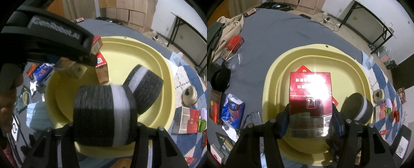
Query: Estimate depth: the red box at (303, 68). No need to be exact. Spell it out.
Result: Seventeen centimetres.
Query: Tell me how far into the scene the yellow basin at (356, 71) sits, measured from the camera. No need to be exact. Spell it out.
Result: Twenty centimetres.
Query: How far away does the grey cover at (264, 37) sit from the point where this was shot? No need to be exact. Spell it out.
Result: Eighteen centimetres.
Query: The spot at pixel (297, 105) or the spot at pixel (278, 29), farther from camera?
Result: The spot at pixel (278, 29).
